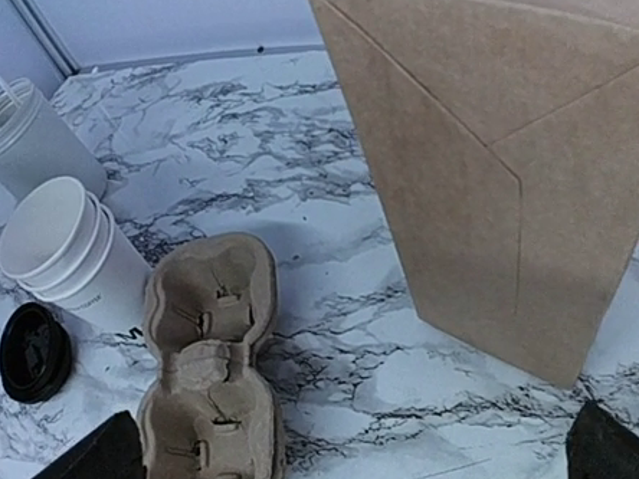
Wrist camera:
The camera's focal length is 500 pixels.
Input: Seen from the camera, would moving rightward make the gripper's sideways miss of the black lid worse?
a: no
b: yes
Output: b: yes
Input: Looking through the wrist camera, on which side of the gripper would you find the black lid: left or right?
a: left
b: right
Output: a: left
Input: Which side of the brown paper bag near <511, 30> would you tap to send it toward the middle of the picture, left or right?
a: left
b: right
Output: b: right
